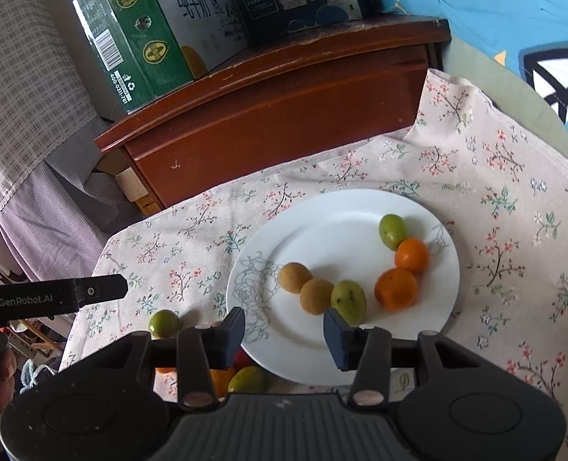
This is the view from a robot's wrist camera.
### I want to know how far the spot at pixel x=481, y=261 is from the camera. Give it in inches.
Its depth is about 8 inches.

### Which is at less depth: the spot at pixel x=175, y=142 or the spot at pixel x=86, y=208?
It looks like the spot at pixel x=175, y=142 is nearer.

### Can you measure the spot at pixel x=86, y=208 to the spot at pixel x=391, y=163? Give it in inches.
That's roughly 23 inches.

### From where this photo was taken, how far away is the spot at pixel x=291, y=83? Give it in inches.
I'd estimate 13 inches.

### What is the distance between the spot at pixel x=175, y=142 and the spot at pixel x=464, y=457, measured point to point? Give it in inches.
Just about 16 inches.

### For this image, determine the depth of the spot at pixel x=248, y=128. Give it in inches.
I'd estimate 14 inches.

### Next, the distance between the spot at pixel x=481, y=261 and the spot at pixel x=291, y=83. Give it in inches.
Best guess: 11 inches.

